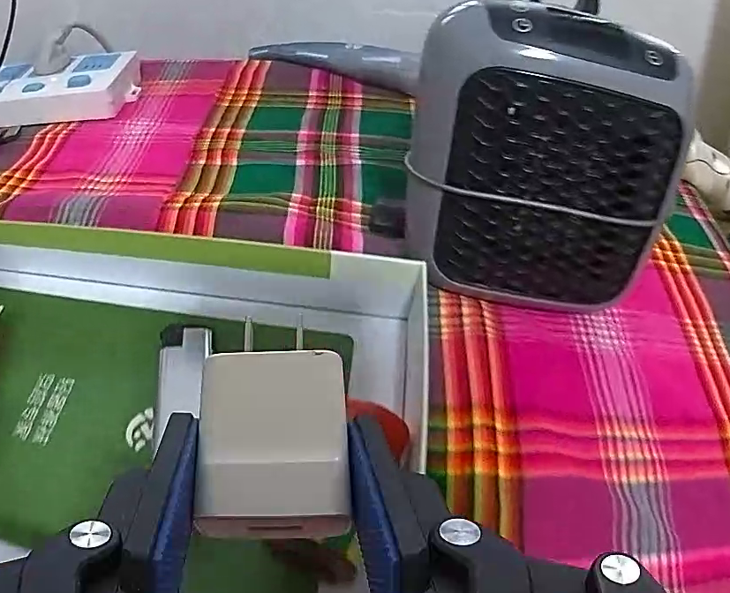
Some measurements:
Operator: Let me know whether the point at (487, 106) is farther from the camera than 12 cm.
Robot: yes
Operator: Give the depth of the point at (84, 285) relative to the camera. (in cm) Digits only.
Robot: 22.8
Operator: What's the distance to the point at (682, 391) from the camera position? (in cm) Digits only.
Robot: 22.7
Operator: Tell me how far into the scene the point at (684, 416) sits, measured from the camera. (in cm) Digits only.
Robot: 21.7
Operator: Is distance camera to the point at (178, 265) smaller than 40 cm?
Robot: yes
